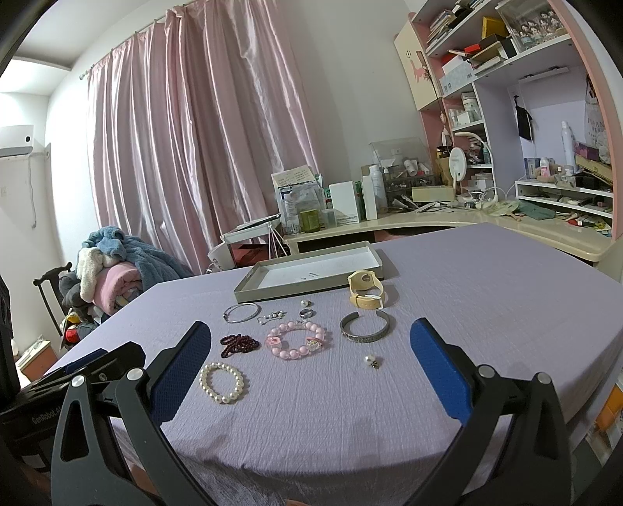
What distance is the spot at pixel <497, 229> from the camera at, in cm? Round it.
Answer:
53
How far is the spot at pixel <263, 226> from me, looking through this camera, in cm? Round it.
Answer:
95
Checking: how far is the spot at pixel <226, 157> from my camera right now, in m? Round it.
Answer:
1.28
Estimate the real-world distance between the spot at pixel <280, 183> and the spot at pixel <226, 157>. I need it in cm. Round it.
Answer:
45
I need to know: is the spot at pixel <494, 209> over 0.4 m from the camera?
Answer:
Yes
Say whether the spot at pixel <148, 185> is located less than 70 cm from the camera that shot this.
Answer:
No
